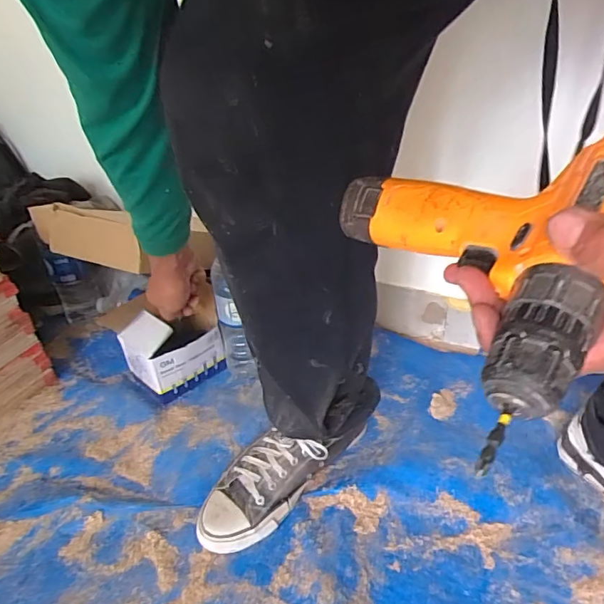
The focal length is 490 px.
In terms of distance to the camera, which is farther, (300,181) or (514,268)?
(300,181)

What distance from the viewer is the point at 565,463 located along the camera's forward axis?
63.8cm

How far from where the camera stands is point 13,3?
116.4 cm

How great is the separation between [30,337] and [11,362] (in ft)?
0.157

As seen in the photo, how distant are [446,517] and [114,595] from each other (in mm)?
401

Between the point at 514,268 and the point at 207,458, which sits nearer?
the point at 514,268

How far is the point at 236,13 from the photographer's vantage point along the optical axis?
348mm

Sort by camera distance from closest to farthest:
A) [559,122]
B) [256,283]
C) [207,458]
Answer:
[256,283] < [559,122] < [207,458]

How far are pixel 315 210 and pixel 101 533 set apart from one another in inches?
19.10

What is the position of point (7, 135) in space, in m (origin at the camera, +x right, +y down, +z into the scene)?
(-0.631, -0.354, 1.075)

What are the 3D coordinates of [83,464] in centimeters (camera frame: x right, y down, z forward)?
(-31.7, 23.6, 69.7)

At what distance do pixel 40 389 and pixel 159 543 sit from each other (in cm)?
37.7

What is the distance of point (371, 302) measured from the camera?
1.823 ft

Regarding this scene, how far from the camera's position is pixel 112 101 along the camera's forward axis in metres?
0.387

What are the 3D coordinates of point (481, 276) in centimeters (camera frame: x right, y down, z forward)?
(10.2, -1.4, 28.2)

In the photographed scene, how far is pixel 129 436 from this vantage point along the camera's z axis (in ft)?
2.428

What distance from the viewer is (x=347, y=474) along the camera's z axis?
650mm

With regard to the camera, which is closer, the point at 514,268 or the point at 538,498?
the point at 514,268

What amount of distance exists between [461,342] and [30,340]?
2.395 feet

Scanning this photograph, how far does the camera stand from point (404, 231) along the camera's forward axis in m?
0.345

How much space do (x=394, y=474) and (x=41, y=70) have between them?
3.818ft

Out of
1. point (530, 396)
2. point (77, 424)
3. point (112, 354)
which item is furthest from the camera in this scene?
point (112, 354)

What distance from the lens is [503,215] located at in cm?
30.3
